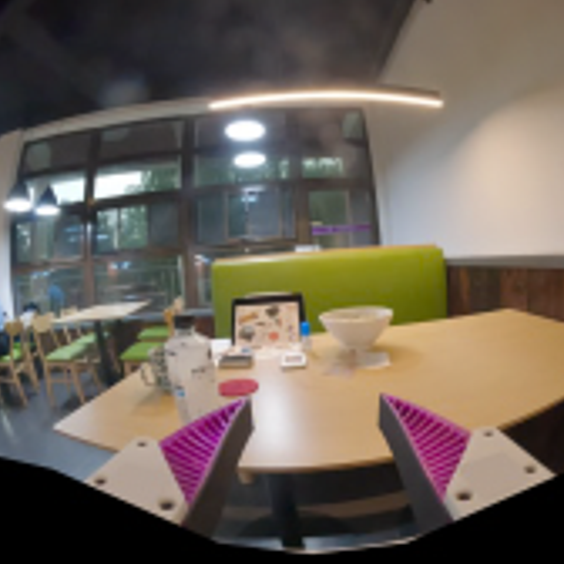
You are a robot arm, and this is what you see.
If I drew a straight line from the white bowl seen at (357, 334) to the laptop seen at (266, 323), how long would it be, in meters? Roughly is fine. 0.3 metres.
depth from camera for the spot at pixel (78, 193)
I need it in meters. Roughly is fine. 3.1 metres.
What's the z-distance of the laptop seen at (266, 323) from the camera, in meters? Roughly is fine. 0.9 metres.
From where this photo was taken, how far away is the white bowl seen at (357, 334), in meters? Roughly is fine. 0.7 metres.
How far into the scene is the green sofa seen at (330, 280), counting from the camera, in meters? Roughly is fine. 1.5 metres.
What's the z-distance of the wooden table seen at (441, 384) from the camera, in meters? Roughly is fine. 0.5 metres.
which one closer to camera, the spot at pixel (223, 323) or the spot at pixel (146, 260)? The spot at pixel (223, 323).
